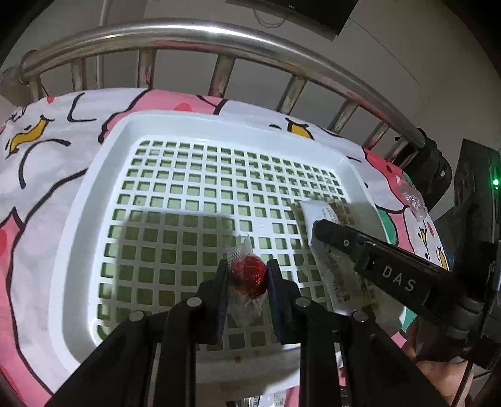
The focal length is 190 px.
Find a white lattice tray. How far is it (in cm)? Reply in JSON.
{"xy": [173, 185], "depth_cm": 16.3}
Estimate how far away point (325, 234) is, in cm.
15.0
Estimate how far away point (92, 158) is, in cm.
15.7
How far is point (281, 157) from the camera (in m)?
0.23
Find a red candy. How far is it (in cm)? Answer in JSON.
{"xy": [249, 270], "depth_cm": 11.7}
